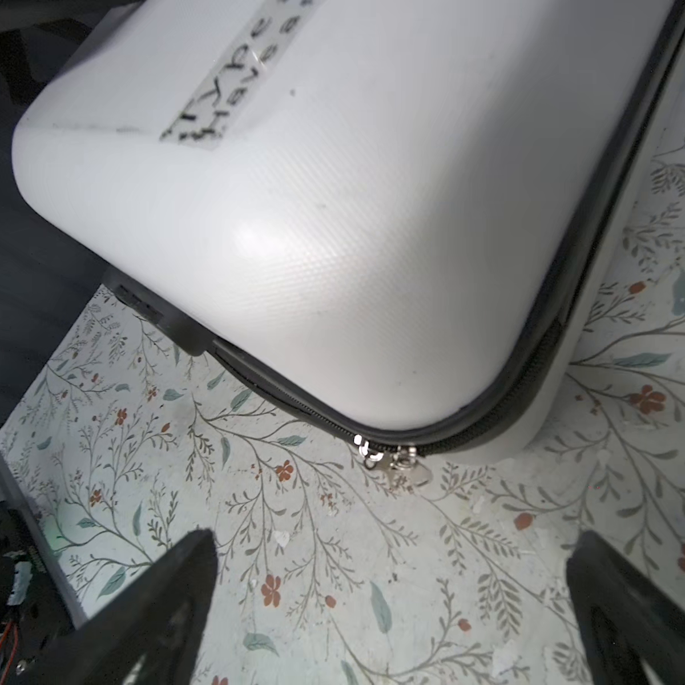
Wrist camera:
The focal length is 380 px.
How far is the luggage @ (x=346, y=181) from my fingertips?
Roughly 3.2in
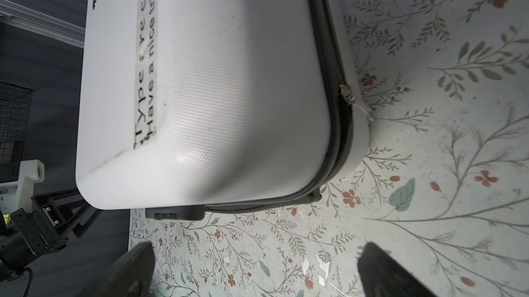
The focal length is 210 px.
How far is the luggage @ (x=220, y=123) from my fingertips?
Roughly 2.2in
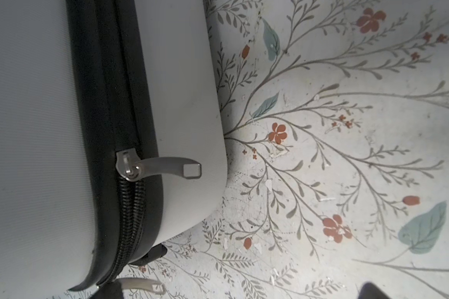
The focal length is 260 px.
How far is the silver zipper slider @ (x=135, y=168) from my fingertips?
Roughly 3.0in
